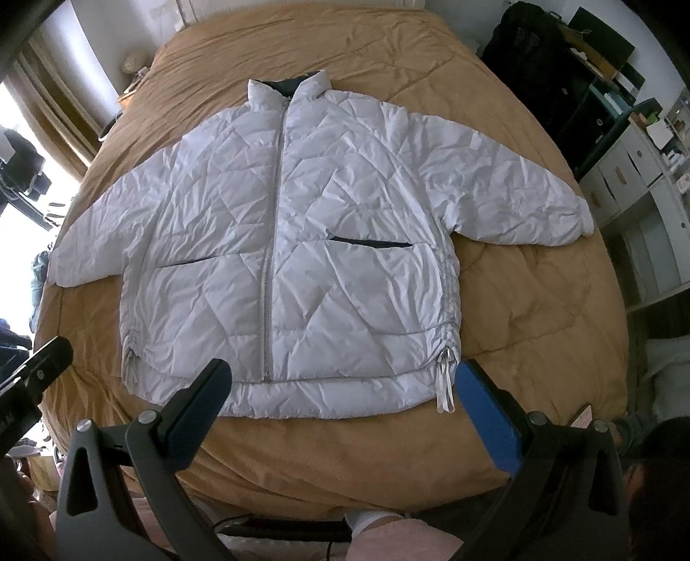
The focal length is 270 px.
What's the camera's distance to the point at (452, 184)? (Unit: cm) 40.0cm
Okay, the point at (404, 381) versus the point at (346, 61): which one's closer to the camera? the point at (404, 381)
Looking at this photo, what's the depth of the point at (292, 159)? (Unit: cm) 43.6cm
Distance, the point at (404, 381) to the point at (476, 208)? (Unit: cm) 29.4cm
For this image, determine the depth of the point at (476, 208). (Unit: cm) 38.1cm
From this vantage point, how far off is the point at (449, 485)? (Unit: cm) 26.5cm
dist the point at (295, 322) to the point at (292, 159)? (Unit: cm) 29.6cm
